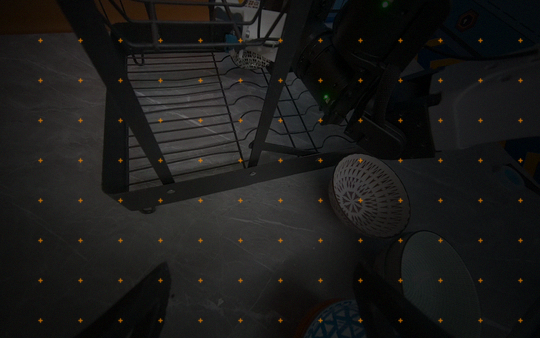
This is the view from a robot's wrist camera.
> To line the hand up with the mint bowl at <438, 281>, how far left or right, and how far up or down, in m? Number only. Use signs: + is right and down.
(0.230, 0.148)
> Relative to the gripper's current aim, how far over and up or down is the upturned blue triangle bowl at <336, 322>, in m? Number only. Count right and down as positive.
(0.080, 0.143)
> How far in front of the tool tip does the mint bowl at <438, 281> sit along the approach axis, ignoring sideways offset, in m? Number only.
0.092
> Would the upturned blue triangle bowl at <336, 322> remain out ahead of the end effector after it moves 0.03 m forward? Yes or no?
yes
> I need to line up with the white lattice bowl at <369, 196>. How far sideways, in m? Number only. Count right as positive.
0.174
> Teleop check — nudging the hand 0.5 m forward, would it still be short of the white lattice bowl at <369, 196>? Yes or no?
no
